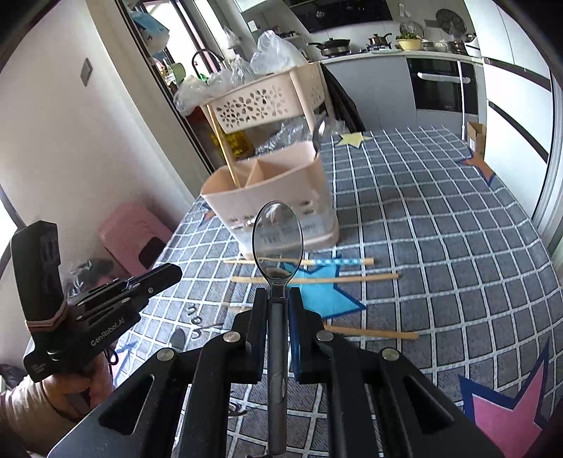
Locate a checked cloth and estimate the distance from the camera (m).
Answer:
(440, 226), 0.240 m

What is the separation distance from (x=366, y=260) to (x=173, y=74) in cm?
151.5

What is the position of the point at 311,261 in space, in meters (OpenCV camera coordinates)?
(0.048, 0.027, 0.285)

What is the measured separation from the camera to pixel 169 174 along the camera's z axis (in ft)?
2.512

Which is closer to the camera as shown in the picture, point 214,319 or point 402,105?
point 214,319

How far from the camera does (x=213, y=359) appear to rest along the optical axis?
64 millimetres

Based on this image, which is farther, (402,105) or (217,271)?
(402,105)

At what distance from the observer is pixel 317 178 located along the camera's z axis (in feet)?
0.750

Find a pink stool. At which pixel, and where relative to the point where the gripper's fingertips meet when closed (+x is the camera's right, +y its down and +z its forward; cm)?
(135, 233), offset (-70.2, -7.5, 79.7)

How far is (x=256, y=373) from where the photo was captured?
0.218 feet

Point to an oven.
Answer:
[440, 85]

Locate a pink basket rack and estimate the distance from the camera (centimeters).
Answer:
[267,99], 53.4 centimeters

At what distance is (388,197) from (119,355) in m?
0.560

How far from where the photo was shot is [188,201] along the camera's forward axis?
852 millimetres

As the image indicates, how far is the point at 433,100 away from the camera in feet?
3.511

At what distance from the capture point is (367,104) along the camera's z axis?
55.06 inches

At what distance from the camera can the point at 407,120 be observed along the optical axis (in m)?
1.320

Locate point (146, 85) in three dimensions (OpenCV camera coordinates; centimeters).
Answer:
(-46.1, -55.7, 52.1)

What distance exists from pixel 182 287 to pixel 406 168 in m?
0.477

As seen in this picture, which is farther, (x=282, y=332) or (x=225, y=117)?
(x=225, y=117)

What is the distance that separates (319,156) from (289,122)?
46.4 cm
